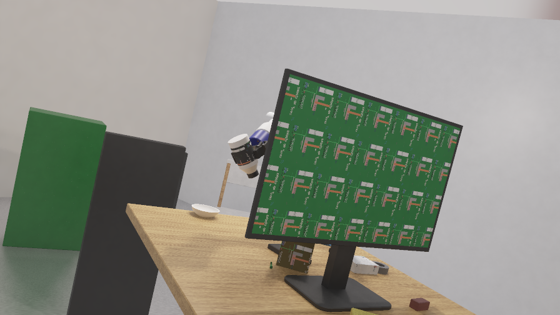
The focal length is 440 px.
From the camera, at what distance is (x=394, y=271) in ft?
4.466

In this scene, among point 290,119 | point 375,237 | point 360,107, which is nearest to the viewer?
point 290,119

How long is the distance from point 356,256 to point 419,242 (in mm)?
227

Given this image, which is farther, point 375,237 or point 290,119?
point 375,237

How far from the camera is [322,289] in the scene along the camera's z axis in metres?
1.019

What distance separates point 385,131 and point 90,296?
6.148ft

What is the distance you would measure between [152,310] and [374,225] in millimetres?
1930

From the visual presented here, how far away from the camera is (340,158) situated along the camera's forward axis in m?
0.965

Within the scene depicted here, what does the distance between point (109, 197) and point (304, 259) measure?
4.575ft

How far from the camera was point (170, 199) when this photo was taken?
2.343 meters

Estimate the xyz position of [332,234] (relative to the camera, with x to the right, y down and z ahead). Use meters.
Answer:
(0.118, 0.173, 0.995)

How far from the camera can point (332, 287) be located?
3.408ft

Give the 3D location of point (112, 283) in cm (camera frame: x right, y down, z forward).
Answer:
(-86.0, 64.7, 228.0)

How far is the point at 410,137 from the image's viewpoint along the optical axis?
1061mm

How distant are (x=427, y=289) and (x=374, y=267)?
6.27 inches

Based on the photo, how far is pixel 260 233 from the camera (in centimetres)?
89.6

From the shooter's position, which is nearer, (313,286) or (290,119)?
(290,119)

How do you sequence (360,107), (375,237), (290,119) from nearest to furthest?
(290,119)
(360,107)
(375,237)

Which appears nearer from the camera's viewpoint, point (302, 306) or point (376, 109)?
point (302, 306)

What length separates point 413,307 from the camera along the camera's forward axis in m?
1.066

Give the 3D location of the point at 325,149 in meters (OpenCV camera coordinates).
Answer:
(0.096, -0.017, 0.940)

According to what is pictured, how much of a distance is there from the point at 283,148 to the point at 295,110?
80 mm

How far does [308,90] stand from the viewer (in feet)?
2.922
